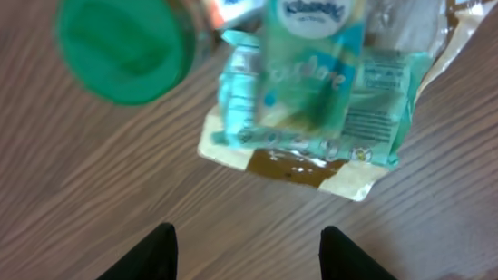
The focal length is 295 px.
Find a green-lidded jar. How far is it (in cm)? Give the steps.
Location: (124, 37)
Opposite edges: (54, 31), (195, 45)
Apparent size = √((195 - 54)² + (45 - 31)²) = 142 px
Actual size ≈ 6.9 cm
Depth = focal length · actual size / apparent size = 295 · 6.9 / 142 = 14.3 cm
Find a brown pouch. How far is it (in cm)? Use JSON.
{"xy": [285, 166], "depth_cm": 25.1}
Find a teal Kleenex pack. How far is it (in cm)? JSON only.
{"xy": [308, 61], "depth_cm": 15.0}
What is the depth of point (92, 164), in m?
0.28
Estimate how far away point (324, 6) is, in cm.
14.4
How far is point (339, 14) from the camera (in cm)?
14.2
